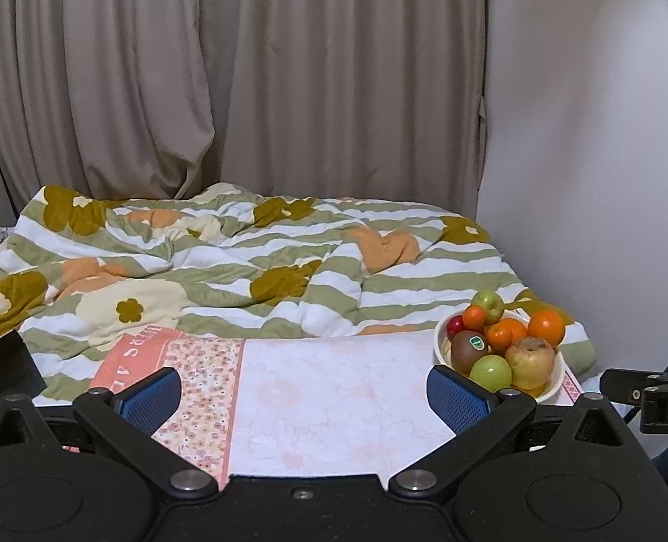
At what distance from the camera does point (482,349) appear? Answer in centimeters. Approximately 47.3 cm
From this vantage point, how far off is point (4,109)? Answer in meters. Approximately 1.073 m
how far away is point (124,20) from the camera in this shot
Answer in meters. Approximately 1.044 m
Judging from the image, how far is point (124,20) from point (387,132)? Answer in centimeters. Approximately 114.8 cm
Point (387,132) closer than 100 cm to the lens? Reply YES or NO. NO
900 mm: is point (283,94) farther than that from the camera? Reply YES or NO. YES
